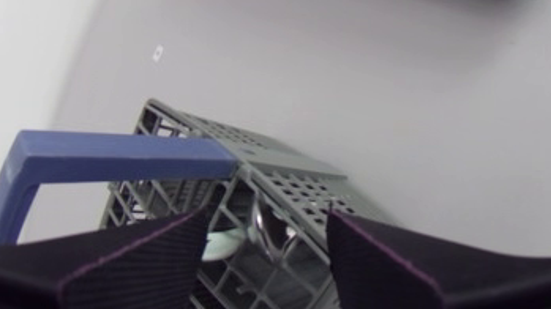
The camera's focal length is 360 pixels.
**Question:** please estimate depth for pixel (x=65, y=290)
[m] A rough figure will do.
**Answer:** I'd estimate 0.04 m.

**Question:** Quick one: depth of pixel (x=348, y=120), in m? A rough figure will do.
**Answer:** Somewhere near 0.25 m.

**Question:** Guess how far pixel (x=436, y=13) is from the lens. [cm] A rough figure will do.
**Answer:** 22 cm, roughly.

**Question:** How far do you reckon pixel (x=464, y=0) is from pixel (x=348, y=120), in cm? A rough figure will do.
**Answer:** The distance is about 12 cm.

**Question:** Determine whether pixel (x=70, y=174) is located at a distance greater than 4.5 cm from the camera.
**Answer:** Yes.

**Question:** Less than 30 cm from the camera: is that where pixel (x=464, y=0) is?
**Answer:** Yes.

